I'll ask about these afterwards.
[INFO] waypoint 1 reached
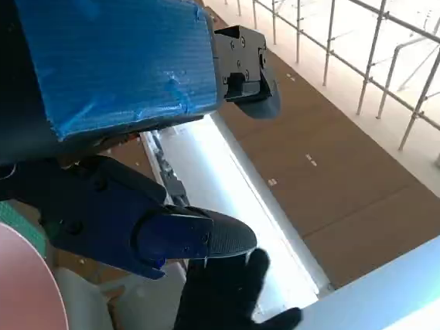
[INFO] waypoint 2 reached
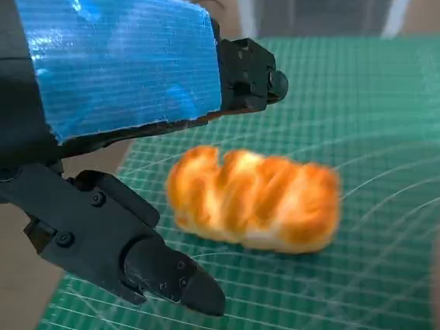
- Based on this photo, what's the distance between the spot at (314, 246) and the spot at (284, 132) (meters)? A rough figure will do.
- 0.1 metres
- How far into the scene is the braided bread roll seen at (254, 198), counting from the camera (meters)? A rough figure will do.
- 0.2 metres
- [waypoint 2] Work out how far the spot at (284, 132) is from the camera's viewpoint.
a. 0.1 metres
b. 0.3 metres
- b
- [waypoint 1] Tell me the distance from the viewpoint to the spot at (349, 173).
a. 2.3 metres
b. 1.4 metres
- a
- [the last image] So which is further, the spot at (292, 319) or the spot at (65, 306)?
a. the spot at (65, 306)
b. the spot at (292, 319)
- a
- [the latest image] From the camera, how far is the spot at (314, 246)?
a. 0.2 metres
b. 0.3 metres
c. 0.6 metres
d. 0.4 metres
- a
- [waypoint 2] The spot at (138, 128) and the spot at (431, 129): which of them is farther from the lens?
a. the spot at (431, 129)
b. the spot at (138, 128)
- a
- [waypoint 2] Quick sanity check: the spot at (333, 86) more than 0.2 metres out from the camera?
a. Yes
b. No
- a
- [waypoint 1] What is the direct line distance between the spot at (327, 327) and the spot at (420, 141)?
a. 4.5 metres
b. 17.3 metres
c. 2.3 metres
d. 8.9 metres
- c
